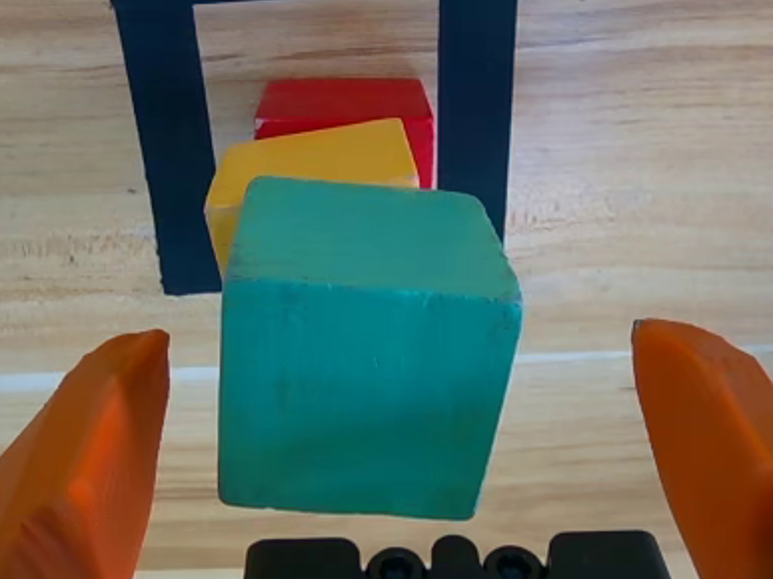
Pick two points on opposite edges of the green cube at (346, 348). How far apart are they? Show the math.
True size ≈ 3.8 cm
Endpoints: (223, 340), (514, 360)
Apparent size = √((514 - 223)² + (360 - 340)²) = 292 px
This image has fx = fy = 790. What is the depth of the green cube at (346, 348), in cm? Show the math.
Depth = focal length · true size / apparent size = 790 · 3.8 / 292 = 10.3 cm
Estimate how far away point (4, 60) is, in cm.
20.5
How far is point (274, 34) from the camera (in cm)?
20.2
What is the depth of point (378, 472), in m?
0.111
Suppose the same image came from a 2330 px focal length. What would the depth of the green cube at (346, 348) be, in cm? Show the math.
Depth = focal length · true size / apparent size = 2330 · 3.8 / 292 = 30.3 cm
